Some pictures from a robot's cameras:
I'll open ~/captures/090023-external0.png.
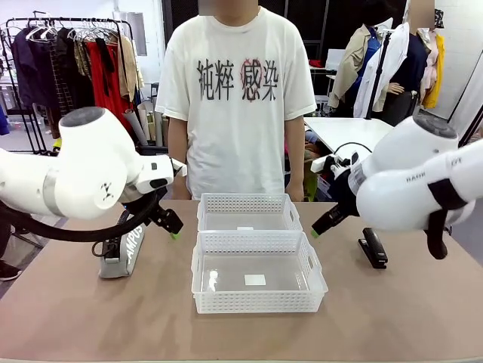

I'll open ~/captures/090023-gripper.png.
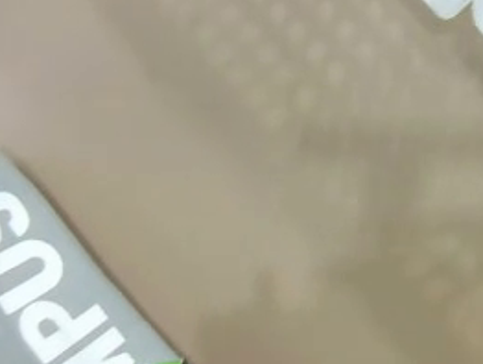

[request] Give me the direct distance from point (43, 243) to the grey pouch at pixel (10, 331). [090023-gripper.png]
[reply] About 0.047 m, straight-line.
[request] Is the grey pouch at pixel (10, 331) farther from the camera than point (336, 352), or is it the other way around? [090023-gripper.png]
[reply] My answer is point (336, 352).
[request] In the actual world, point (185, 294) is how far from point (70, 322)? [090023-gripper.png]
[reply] Around 0.050 m.
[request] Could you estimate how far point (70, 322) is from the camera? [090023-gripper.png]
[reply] Depth: 0.241 m.
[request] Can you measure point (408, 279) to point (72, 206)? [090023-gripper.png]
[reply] 0.142 m
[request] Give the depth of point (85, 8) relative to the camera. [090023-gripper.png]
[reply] Close to 0.283 m.
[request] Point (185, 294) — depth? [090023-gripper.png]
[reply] Maybe 0.270 m.
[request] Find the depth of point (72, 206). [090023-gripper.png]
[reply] The depth is 0.279 m.
